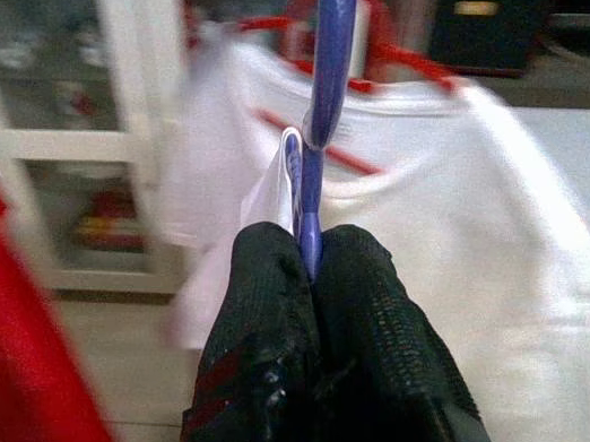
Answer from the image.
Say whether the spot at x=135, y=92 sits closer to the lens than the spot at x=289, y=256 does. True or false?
false
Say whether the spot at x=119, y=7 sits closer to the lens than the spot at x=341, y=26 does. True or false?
false
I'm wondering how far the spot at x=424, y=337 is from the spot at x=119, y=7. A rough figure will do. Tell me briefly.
~32 in
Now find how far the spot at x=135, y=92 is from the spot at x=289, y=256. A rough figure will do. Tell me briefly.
About 33 in apart.
